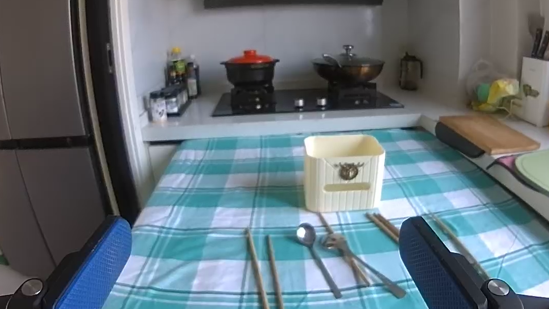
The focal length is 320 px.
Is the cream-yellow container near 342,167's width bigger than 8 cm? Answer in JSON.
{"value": true}
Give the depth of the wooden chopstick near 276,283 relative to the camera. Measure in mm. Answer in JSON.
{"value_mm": 451}
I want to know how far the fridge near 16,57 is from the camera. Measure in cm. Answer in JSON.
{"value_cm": 92.3}
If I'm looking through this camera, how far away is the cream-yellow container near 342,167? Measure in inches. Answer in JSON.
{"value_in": 23.7}
